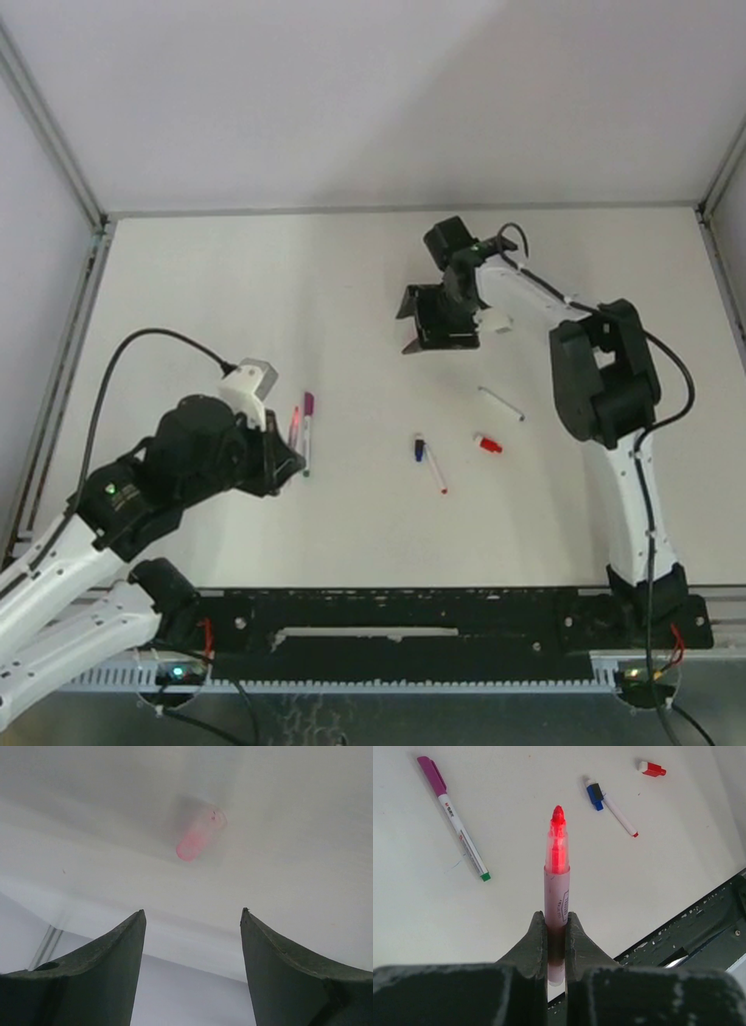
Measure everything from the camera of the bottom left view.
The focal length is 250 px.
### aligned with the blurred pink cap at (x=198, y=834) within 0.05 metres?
yes

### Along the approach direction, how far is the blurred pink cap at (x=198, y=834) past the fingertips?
3.1 centimetres

